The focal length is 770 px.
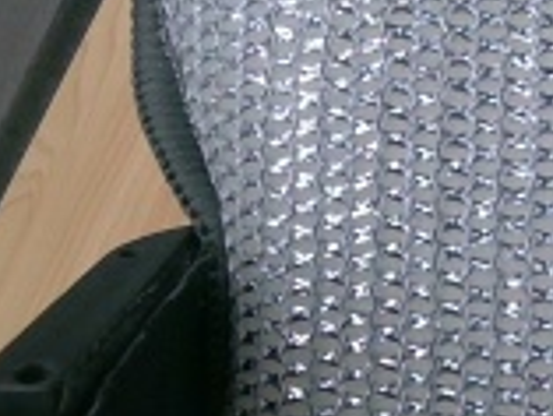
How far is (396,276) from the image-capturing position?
0.082 meters

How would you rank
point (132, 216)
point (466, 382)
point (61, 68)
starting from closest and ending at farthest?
point (466, 382) < point (132, 216) < point (61, 68)

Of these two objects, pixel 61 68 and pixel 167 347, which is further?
pixel 61 68

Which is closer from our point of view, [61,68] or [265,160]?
[265,160]

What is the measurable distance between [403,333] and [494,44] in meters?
0.033

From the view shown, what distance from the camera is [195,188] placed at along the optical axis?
0.090m

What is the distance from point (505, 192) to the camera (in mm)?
80

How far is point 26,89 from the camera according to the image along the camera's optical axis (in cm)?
141.0

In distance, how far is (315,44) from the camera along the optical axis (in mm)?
85

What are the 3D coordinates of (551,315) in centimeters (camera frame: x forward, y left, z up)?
(7.8, -2.9, -1.1)

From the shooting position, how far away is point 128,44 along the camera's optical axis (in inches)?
16.43

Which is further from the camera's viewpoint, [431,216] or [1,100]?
[1,100]

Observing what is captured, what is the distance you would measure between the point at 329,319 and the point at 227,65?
3.0 cm

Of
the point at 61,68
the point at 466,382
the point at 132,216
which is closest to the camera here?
the point at 466,382

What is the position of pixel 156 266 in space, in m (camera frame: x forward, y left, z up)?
(0.085, 0.012, -0.006)

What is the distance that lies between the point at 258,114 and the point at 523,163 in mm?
30

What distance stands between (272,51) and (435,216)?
2.6 cm

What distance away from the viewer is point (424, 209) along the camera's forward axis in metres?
0.081

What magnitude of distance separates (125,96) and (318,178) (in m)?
0.338

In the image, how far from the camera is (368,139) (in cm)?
8.3

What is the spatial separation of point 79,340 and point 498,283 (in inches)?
1.63

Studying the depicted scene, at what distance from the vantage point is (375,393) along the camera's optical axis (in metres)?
0.082

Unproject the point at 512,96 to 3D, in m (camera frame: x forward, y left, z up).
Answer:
(0.080, -0.026, 0.012)
